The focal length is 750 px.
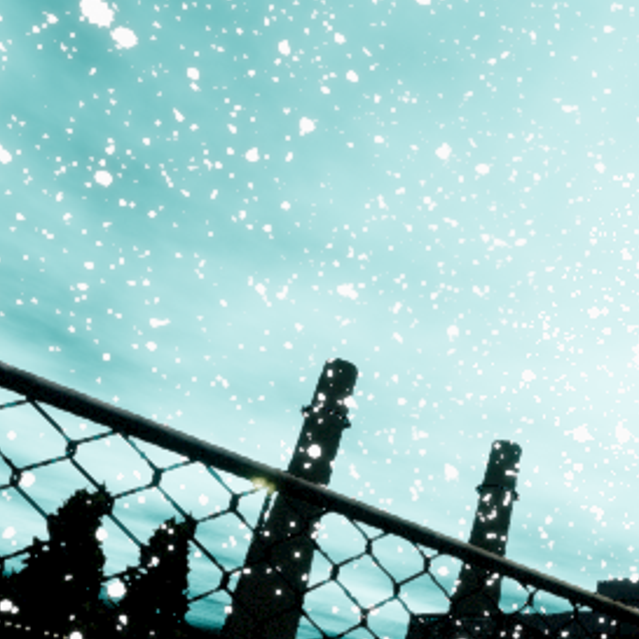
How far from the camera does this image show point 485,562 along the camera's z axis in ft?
5.21

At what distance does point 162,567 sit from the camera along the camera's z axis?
158 feet

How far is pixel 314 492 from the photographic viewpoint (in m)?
1.48

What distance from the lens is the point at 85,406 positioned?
1380 millimetres

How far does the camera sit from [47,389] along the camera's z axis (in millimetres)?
1366
